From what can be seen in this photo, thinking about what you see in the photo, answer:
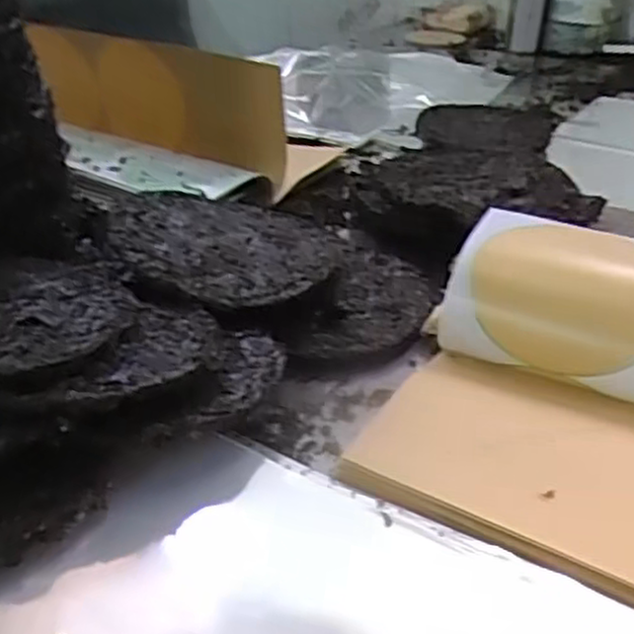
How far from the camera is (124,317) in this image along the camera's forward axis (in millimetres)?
517

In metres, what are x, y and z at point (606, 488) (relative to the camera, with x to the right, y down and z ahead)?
(0.188, 0.111, 0.492)

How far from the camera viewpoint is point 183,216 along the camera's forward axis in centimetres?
70.9

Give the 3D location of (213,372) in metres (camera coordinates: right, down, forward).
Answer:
(-0.069, 0.037, 0.502)

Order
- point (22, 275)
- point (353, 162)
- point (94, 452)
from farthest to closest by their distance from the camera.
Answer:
1. point (353, 162)
2. point (22, 275)
3. point (94, 452)

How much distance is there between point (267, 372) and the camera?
543mm

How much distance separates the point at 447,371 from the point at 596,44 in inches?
55.03

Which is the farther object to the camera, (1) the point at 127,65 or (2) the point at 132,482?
(1) the point at 127,65

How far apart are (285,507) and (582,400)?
0.248m

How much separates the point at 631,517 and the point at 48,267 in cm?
45.7

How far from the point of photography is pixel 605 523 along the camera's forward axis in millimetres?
463

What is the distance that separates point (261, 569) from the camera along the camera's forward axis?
1.611 ft

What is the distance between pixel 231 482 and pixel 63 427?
12.0 centimetres

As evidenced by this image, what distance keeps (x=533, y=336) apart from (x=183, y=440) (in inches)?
11.71

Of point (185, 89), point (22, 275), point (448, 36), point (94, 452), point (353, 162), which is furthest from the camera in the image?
point (448, 36)

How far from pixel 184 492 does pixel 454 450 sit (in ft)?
0.605

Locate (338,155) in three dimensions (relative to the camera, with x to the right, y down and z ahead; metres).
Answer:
(0.030, -0.232, 1.099)

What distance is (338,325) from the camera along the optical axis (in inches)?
26.72

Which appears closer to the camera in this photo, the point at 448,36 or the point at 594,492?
the point at 594,492

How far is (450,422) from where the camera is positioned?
54.1cm

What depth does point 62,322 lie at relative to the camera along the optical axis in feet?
1.659

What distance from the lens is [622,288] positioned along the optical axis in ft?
2.015
